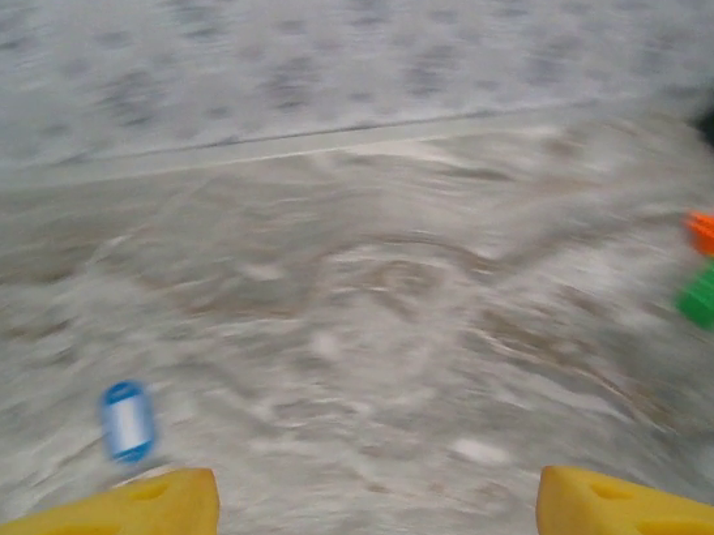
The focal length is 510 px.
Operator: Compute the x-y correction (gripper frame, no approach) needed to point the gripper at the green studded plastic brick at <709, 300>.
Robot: 22.9 cm right / 7.5 cm down
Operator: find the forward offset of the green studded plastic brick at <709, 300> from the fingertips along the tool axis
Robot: 24.8 cm
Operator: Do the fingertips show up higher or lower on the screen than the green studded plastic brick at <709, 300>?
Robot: lower
